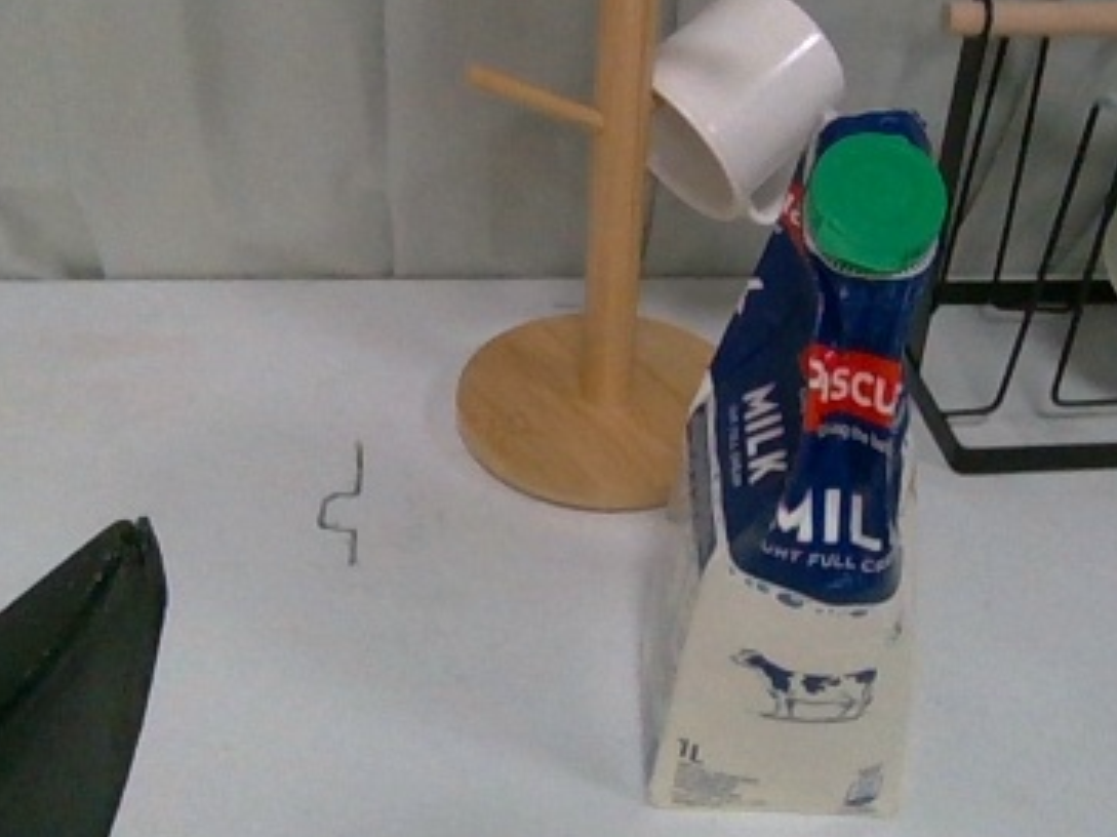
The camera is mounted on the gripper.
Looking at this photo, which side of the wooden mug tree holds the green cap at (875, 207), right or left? right
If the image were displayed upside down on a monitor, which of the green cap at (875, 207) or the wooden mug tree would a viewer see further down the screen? the green cap
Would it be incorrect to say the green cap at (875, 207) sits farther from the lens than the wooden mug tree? yes
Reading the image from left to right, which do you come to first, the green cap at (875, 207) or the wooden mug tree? the wooden mug tree
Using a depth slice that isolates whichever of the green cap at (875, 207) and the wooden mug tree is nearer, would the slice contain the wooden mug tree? no
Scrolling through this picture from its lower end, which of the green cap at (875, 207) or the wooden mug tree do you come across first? the wooden mug tree
